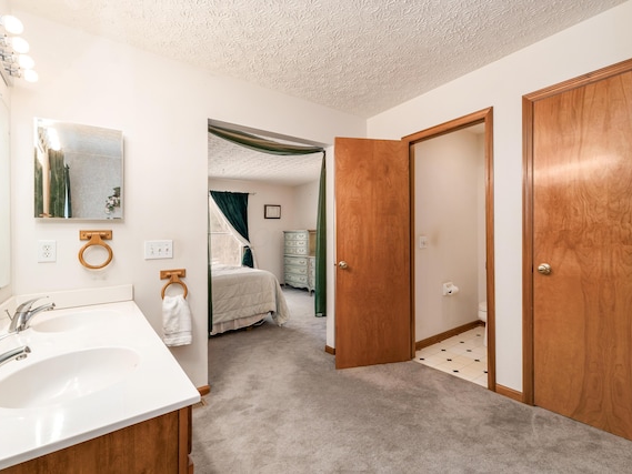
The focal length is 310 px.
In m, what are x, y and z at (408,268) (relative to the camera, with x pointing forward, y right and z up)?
(2.81, 0.85, -0.29)

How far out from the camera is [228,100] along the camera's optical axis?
2336mm

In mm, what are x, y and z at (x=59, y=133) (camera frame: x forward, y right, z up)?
(1717, -1418, 571)

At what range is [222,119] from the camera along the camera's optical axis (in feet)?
7.55

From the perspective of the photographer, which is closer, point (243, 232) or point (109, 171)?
point (109, 171)

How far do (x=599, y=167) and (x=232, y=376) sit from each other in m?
2.87

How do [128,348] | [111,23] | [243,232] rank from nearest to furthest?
[128,348] → [111,23] → [243,232]

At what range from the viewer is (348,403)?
2.07m

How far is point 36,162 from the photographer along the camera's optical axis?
1671 mm

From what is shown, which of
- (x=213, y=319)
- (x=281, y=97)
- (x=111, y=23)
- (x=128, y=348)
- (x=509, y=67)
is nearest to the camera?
(x=128, y=348)

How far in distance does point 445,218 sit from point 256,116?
2251 mm

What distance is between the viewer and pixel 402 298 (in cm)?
278

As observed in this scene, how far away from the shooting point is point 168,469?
0.74 meters

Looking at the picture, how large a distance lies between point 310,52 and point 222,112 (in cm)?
78

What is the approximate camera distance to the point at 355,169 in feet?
8.69

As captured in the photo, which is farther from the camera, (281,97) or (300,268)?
(300,268)

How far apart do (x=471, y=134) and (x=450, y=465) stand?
11.3 ft

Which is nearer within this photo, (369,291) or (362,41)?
(362,41)

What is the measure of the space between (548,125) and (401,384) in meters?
2.05

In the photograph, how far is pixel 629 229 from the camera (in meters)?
1.62

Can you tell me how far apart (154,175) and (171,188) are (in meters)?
0.12

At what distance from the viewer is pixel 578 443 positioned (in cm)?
162

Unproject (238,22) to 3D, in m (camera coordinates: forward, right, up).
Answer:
(1.76, -0.45, 1.23)
